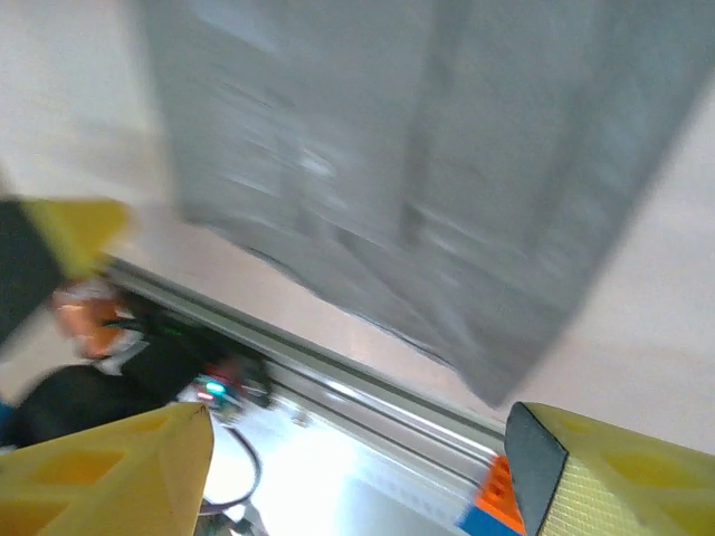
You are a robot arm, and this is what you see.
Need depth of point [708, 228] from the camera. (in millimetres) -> I'd estimate 136 mm.
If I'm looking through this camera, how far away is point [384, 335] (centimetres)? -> Its depth is about 25.7 cm.
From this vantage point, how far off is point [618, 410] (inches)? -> Somewhere near 7.6 in.
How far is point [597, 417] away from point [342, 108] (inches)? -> I get 7.1 in.
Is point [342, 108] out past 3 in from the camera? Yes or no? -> yes
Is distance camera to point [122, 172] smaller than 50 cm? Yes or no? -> yes
